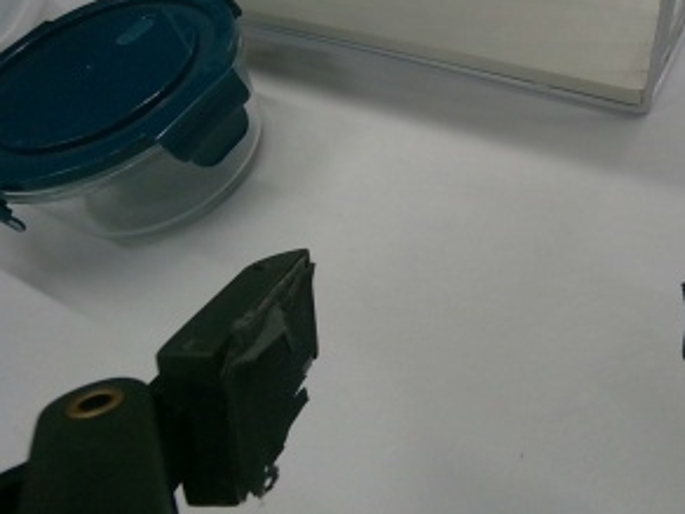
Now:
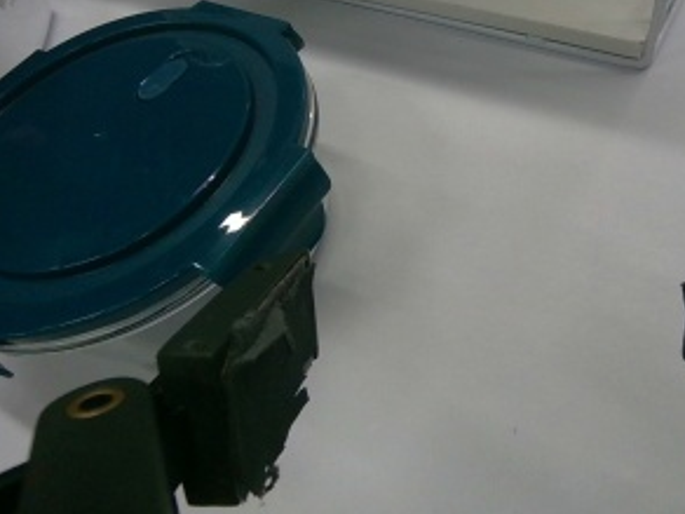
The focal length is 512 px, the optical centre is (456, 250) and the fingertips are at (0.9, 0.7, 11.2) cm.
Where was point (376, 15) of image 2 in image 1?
[392, 62]
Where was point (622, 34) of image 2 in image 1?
[622, 82]
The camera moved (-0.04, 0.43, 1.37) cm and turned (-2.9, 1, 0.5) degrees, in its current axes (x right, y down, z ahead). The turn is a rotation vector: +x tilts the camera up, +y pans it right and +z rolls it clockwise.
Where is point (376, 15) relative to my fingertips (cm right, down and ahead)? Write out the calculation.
Match in image 1: (392, 62)
Lens distortion: small
With the camera's turn undone = (392, 62) rotated by (2.9, -1, -0.5) degrees = (380, 32)
Parallax in y = 32 - 15 = 17 px
Pixels from centre = 32 - 250 = -218 px
Depth = (focal length * move down - pixels from centre * move ahead) / parallax = (512 * 0.43 - (-218) * 1.37) / 17 = (220.16 - (-298.66)) / 17 = 518.82 / 17 = 30.5 cm
Right of the camera = (x - centre x) * depth / focal length = (376 - 456) * 30.5 / 512 = -4.8 cm
Down from the camera = (y - centre y) * depth / focal length = (15 - 250) * 30.5 / 512 = -14.0 cm
From the fingertips = (right, down, depth) - fingertips = (-4.8, -14.0, 30.5) - (0.9, 0.7, 11.2) = (-5.7, -14.7, 19.3) cm
Between the fingers? no
